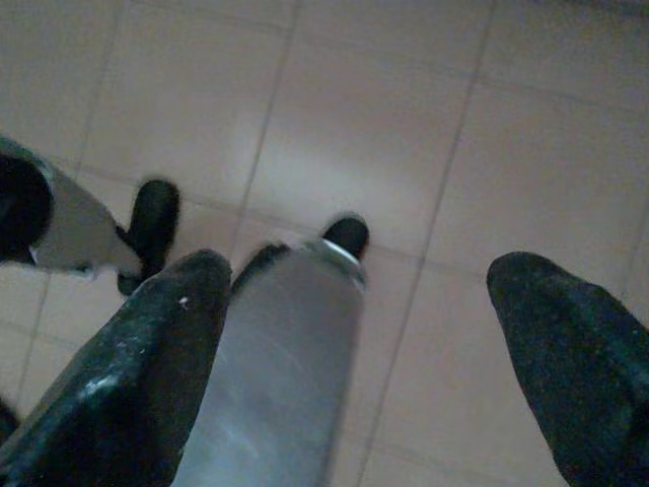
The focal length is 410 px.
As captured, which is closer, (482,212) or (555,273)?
(555,273)

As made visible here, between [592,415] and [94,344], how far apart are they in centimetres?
7.9

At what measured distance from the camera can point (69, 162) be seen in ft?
2.303

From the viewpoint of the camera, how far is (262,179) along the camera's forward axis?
66.3cm

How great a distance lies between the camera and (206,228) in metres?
0.674

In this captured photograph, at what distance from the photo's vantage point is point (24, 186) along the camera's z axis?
0.322m

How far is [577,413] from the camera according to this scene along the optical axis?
0.068 meters

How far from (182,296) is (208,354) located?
0.056ft

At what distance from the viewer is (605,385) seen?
61mm

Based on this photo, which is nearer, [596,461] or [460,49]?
[596,461]

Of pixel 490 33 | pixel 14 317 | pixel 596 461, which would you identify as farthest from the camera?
pixel 14 317

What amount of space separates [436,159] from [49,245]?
0.515 metres

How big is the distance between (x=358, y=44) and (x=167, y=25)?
1.052ft

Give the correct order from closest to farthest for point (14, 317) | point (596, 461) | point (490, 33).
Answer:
point (596, 461) < point (490, 33) < point (14, 317)

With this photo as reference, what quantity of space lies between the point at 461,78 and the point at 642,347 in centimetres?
64.5

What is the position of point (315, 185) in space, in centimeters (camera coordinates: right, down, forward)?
(-1.4, -8.4, 65.9)

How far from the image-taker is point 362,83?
638 millimetres

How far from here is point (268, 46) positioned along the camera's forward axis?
66.5 cm

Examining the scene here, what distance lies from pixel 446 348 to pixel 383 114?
0.377m

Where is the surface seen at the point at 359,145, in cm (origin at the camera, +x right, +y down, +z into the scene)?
(5.6, -14.5, 64.4)

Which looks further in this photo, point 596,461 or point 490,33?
point 490,33

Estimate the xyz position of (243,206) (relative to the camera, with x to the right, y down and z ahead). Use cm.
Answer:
(-13.1, -5.0, 66.6)

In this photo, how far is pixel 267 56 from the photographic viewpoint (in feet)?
2.187
